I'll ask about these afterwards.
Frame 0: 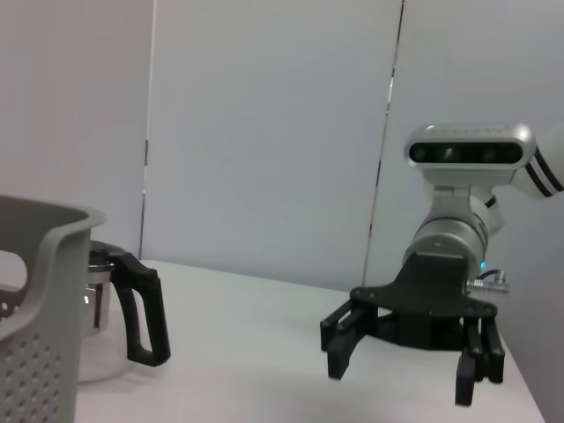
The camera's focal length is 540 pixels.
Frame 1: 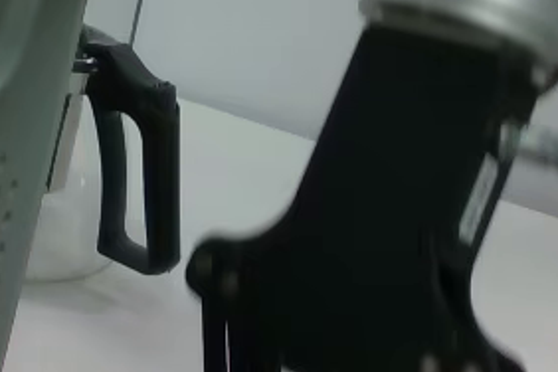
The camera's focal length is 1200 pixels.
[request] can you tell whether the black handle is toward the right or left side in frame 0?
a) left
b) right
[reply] a)
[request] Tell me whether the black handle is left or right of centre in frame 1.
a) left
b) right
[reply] a)
